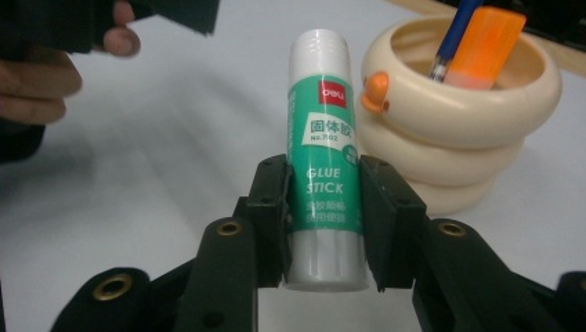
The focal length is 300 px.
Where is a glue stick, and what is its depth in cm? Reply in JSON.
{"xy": [326, 242], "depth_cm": 7.1}
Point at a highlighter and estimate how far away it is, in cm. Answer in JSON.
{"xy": [495, 26], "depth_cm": 16.3}
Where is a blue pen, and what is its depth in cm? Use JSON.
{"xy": [451, 47], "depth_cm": 18.3}
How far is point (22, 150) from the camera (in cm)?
19.4
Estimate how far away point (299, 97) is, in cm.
9.2
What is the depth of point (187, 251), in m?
0.198
